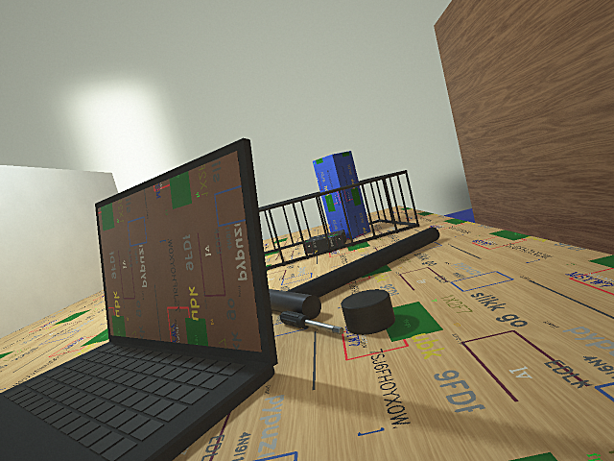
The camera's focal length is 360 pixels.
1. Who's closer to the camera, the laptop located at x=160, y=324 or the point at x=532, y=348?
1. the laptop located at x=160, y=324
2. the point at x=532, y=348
2.
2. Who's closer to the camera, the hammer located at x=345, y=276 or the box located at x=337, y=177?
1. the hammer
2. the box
1.
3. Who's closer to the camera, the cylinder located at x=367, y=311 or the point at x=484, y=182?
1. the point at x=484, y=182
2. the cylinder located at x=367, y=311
2.
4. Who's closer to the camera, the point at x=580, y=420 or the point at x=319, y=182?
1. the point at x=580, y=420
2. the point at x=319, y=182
1.
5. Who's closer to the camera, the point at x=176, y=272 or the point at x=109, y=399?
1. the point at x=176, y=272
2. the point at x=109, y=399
2.
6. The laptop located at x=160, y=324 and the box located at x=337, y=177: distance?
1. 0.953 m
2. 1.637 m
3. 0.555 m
3.
